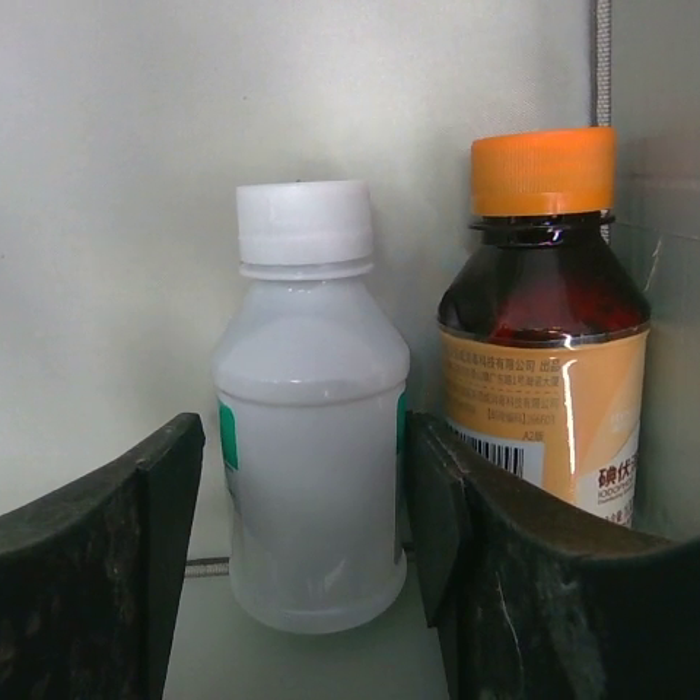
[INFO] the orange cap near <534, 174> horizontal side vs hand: right
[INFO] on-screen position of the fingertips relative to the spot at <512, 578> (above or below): above
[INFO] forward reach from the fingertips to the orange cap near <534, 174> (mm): 16
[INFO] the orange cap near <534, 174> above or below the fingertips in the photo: above
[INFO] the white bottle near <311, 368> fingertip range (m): 0.038
